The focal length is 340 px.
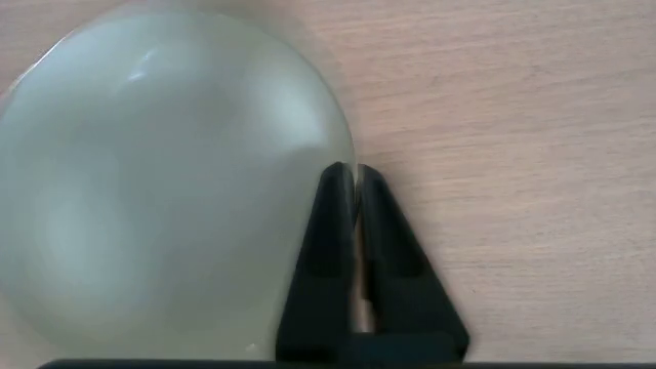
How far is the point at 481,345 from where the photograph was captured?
0.500 feet
